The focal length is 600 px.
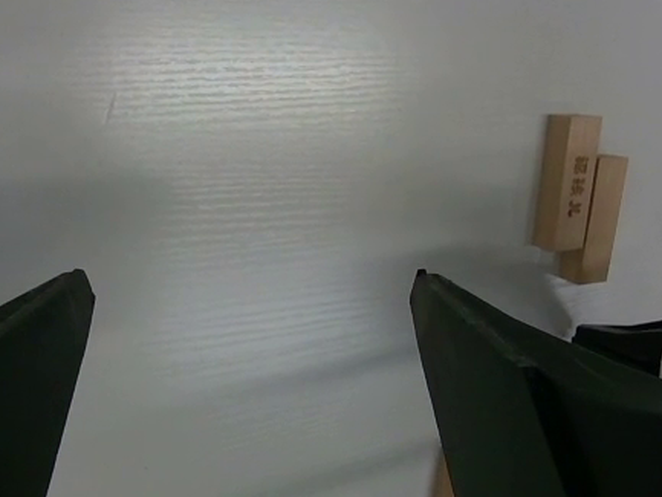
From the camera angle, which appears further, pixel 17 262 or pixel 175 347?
pixel 175 347

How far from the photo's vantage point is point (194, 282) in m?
0.258

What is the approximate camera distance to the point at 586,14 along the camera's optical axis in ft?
1.072

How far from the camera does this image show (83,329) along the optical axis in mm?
143

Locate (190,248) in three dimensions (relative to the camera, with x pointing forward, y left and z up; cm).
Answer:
(25.3, 6.0, 0.0)

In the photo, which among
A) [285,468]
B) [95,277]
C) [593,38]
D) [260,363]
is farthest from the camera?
[593,38]

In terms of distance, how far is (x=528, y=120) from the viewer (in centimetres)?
32.7

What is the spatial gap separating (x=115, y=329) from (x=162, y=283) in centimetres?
2.7

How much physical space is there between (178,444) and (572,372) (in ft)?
0.751

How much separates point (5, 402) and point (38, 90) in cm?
14.4

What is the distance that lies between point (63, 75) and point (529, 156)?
24.2 centimetres

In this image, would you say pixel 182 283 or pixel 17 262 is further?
pixel 182 283

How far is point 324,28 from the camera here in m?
0.255

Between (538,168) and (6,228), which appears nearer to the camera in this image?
(6,228)

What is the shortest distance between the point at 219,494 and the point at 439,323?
211 mm

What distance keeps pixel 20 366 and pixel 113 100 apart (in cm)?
14.0

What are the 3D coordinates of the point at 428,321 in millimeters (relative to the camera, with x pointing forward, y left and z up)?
(139, -22, -16)

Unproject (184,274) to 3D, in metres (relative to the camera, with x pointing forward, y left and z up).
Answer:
(0.255, 0.063, -0.011)

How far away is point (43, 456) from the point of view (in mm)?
119

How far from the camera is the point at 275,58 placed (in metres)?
0.248

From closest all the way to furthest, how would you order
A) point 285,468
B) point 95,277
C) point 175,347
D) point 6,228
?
point 6,228
point 95,277
point 175,347
point 285,468

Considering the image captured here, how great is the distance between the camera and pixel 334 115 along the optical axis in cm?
26.9

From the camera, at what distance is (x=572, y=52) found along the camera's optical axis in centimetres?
32.9
